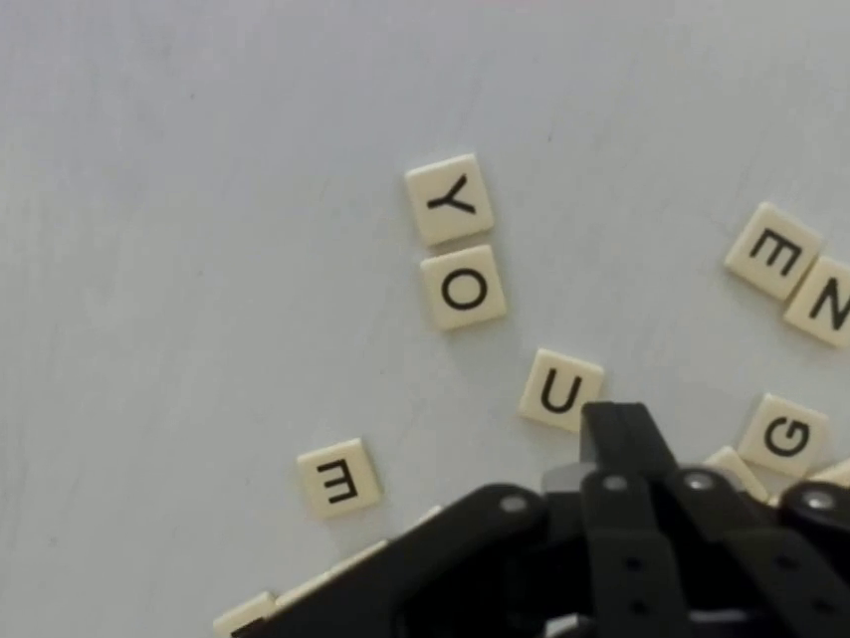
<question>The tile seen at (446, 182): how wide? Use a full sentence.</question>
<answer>Edge to edge, the tile seen at (446, 182) spans 0.019 metres.</answer>
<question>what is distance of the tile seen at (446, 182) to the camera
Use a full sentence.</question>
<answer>The distance between the camera and the tile seen at (446, 182) comes out to 0.180 metres.</answer>
